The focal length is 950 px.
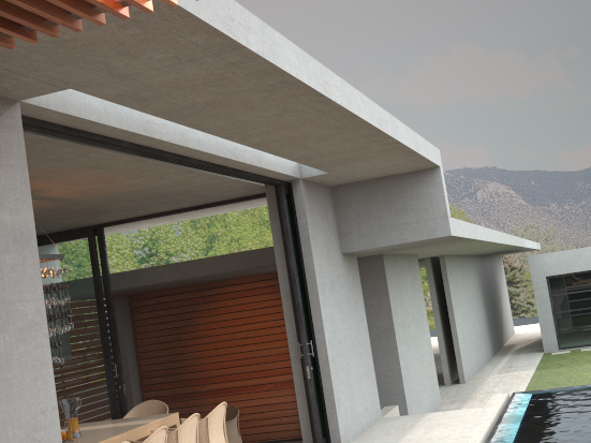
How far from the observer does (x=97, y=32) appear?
184 inches

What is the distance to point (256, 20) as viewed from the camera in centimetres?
565

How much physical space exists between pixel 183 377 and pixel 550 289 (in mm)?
14124

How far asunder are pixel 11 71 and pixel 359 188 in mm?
8079

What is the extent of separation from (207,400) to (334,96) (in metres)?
10.4

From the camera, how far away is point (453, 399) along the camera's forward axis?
19195 mm

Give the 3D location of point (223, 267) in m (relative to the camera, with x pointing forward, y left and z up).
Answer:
(13.34, 1.02, -0.65)

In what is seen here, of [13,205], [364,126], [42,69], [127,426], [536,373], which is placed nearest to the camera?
[42,69]

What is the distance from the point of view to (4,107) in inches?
221

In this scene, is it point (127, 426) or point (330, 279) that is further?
point (330, 279)

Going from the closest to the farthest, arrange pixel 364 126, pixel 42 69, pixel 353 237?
pixel 42 69 → pixel 364 126 → pixel 353 237

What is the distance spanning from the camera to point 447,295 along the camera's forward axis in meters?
22.1

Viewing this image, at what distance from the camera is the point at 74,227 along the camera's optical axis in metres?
13.2

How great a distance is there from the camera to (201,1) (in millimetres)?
4771

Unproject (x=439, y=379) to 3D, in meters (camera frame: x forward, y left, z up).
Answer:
(23.83, -3.58, -3.94)

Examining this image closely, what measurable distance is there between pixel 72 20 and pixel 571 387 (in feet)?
37.7

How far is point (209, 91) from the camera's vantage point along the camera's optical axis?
6310 mm

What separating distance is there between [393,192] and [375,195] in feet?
0.78

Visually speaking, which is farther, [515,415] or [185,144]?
[515,415]

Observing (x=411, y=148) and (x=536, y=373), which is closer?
(x=411, y=148)

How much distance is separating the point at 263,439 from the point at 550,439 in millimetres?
7214

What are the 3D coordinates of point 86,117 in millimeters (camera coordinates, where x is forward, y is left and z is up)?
(6555, 1457, 725)

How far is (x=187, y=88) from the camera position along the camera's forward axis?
241 inches
